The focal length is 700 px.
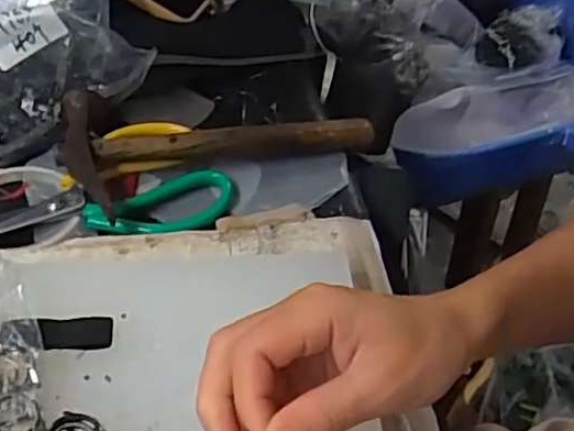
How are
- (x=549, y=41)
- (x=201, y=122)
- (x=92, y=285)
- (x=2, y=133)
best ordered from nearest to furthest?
(x=92, y=285)
(x=2, y=133)
(x=201, y=122)
(x=549, y=41)

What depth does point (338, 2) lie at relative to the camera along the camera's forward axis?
0.958 metres

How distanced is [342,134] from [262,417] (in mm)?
311

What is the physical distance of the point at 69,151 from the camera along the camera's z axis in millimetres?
490

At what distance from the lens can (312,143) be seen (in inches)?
21.01

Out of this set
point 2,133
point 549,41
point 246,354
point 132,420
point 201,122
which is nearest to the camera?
point 246,354

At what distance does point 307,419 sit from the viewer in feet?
0.841

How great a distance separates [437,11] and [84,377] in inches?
29.82

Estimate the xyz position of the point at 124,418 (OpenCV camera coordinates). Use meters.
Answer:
(-0.079, 0.098, 0.336)

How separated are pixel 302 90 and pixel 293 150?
102 millimetres

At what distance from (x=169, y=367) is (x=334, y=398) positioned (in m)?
0.122

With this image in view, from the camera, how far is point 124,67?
0.546 meters

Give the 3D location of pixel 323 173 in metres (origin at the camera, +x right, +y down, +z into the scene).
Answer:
(0.028, -0.032, 0.528)

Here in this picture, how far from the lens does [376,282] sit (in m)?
0.438

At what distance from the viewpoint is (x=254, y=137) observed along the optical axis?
0.521m

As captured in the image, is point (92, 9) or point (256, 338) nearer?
point (256, 338)

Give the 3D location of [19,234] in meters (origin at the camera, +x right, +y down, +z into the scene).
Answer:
(-0.179, 0.013, 0.464)

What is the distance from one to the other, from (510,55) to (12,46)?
0.672 meters

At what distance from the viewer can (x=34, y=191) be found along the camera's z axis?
0.498 m

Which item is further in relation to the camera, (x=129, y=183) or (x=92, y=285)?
(x=129, y=183)

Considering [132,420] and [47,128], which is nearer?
[132,420]

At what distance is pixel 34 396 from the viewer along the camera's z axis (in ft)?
1.120

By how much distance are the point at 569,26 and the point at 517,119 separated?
169mm
